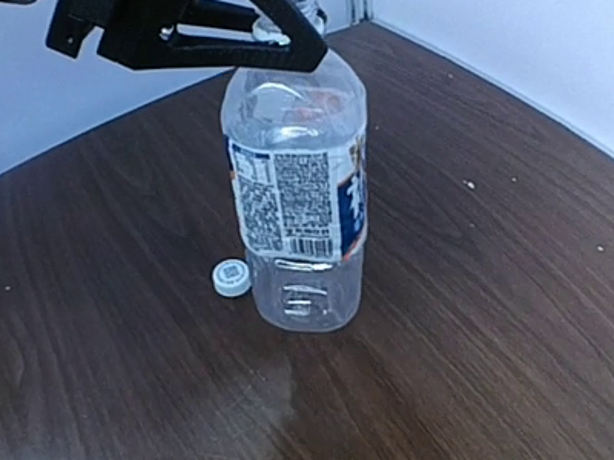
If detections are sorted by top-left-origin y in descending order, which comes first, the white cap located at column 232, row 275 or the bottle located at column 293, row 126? The white cap
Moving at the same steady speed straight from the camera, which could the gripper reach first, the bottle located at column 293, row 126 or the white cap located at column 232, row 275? The bottle
